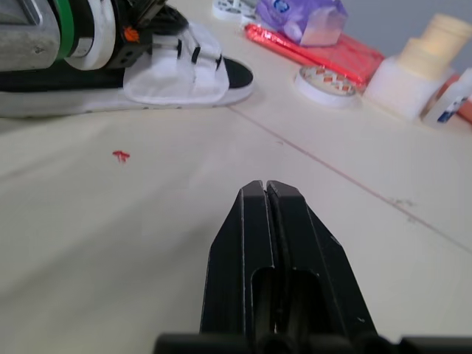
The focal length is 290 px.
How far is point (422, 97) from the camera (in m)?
0.407
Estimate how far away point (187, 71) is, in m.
0.260
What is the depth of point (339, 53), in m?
0.508
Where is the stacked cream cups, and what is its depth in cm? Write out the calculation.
Location: (420, 63)
Opposite edges: (423, 35), (453, 58)
Apparent size = sqrt((453 - 423)^2 + (58 - 35)^2) = 38 px
Physical size: about 5.3 cm
Distance = focal length * physical size / apparent size = 290 * 5.3 / 38 = 40.4 cm
